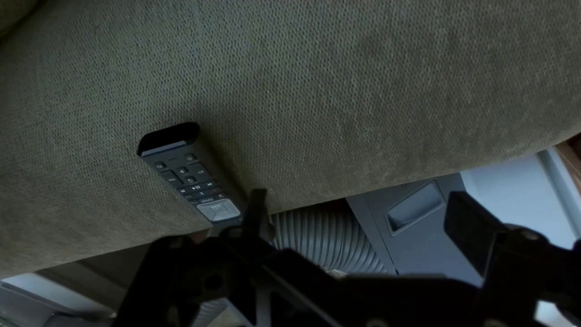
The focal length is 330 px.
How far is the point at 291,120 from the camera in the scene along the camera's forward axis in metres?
0.289

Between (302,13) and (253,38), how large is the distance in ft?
0.147

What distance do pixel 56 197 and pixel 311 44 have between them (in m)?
0.274

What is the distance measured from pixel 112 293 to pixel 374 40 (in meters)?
1.004

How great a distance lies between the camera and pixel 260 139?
29.7 centimetres

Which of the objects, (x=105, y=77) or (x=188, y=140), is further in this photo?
(x=105, y=77)

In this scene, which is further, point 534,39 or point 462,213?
point 534,39

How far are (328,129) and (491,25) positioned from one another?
0.499 ft

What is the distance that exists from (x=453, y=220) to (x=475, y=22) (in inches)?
7.48

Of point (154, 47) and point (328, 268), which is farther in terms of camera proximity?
point (328, 268)

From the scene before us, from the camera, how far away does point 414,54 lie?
0.271 m

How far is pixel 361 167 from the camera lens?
325 millimetres

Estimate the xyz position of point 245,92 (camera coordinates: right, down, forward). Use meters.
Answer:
(-0.040, -0.061, 0.280)

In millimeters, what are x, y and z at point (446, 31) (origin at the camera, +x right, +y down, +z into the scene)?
(122, -107, 266)

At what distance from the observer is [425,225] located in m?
0.500

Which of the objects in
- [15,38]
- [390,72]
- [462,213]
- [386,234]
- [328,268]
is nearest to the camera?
[462,213]

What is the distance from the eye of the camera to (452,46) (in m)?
0.269

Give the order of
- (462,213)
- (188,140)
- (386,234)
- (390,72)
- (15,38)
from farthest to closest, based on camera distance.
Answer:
1. (386,234)
2. (15,38)
3. (390,72)
4. (188,140)
5. (462,213)

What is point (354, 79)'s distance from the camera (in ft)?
0.908

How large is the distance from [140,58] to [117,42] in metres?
0.027

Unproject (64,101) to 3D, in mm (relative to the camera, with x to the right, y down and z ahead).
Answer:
(-197, -55, 287)

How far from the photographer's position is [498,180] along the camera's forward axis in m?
0.436

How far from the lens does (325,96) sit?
0.281 metres
